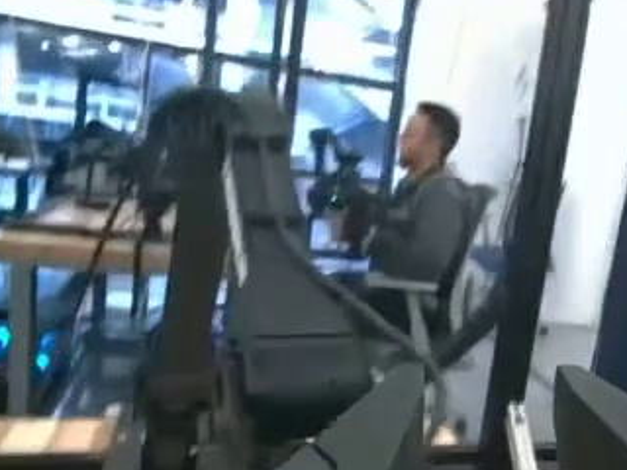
Tell me how far into the scene the point at (577, 235) sits, measured from the camera. (in feet) Answer: Its depth is about 12.9 feet.
Judging from the image, how far is the point at (49, 14) from the point at (459, 2)? (in feet) Answer: Looks like 8.3 feet.
Let me know whether the point at (386, 465) is farther from the camera than 0.28 feet. Write 1 for yes and 0 for no. Answer: 0
How far do you reckon the point at (471, 16) is from the point at (386, 465)? (in feet) Answer: Estimated: 15.5 feet.
